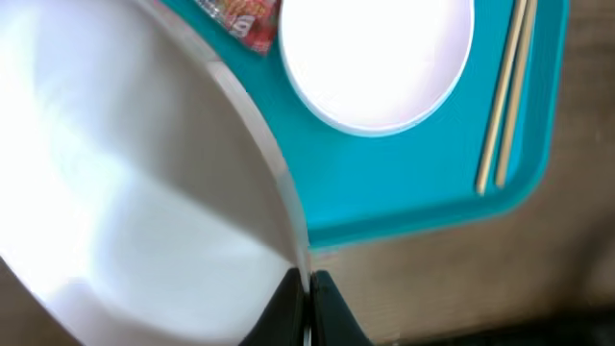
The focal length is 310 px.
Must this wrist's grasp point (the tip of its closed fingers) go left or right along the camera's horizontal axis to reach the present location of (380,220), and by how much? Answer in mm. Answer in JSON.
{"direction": "right", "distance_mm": 62}

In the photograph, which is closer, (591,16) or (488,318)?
(591,16)

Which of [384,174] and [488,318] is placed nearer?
[384,174]

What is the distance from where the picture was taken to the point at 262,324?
0.202 ft

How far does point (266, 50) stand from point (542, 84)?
0.740 feet

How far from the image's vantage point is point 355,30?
0.587 feet

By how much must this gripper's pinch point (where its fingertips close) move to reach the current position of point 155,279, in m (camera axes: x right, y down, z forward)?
(-0.069, 0.014, 0.045)

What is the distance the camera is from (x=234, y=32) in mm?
194

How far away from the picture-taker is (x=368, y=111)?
0.190 m

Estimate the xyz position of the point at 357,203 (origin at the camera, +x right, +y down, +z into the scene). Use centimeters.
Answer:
(4.1, 2.4, 26.1)

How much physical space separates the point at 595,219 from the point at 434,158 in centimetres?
21.2

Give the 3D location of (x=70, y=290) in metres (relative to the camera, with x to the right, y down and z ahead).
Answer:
(-0.112, 0.055, 0.145)

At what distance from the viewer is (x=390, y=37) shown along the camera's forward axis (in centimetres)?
18.4

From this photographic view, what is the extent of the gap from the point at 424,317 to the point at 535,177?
0.170m

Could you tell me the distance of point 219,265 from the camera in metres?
0.126

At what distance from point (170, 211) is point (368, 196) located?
0.567ft

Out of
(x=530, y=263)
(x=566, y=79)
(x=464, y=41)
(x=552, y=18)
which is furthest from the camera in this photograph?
(x=530, y=263)

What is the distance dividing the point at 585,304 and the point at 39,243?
0.506m

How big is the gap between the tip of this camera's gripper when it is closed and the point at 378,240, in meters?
0.194

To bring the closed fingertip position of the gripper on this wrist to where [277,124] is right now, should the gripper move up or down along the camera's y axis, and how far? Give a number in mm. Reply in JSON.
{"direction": "up", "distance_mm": 71}

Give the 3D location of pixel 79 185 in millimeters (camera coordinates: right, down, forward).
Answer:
(-99, 5, 133)

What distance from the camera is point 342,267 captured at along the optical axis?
0.912 feet

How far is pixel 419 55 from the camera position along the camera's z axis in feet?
0.622

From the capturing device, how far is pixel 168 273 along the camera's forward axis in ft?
0.450

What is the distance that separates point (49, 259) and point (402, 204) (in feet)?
0.781

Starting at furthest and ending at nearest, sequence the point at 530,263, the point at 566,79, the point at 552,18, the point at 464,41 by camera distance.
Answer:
the point at 530,263 → the point at 566,79 → the point at 552,18 → the point at 464,41
